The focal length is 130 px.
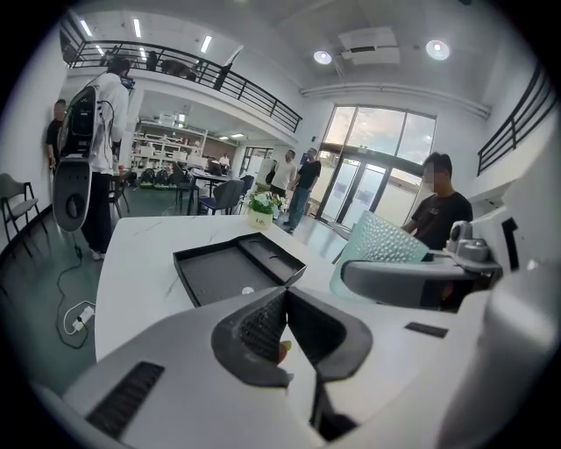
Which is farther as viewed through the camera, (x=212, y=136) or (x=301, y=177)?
(x=212, y=136)

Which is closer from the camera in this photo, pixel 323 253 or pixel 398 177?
pixel 323 253

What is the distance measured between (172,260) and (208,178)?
1.664m

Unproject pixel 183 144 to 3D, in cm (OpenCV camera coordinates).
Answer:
(-254.5, -206.7, 266.5)

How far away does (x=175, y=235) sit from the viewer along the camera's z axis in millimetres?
361

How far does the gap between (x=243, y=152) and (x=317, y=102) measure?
3.603 metres

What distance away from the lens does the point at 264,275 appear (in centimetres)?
34.3

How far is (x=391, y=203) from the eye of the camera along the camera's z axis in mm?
3048

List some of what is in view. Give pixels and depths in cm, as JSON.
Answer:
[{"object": "tray", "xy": [223, 279], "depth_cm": 28.5}, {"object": "cup", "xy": [379, 247], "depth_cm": 9.1}]

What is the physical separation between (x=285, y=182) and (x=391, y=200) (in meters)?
2.981

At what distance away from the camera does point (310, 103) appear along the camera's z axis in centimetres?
406.9

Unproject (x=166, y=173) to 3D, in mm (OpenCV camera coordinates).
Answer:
(-2698, -1191, 2427)

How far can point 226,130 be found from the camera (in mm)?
4039

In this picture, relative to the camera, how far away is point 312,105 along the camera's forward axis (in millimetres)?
4043

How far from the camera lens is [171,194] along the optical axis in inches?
93.69

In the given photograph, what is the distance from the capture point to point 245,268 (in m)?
0.344

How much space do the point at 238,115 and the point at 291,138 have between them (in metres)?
2.166

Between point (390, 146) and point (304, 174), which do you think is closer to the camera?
point (304, 174)
